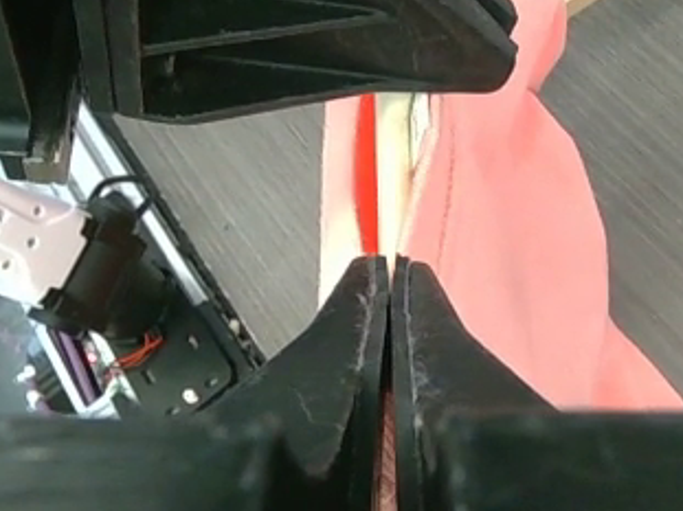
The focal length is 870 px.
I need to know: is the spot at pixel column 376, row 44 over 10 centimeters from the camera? yes
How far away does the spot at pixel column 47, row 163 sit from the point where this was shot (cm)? Depth: 15.2 centimeters.
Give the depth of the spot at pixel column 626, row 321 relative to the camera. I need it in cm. Its depth is about 57.7 centimeters.
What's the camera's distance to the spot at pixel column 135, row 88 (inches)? Approximately 6.2 inches.
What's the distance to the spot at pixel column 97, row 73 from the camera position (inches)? Somewhere near 6.0 inches.
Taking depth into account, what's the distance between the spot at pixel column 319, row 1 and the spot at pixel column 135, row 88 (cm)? 3.7 centimeters or so.
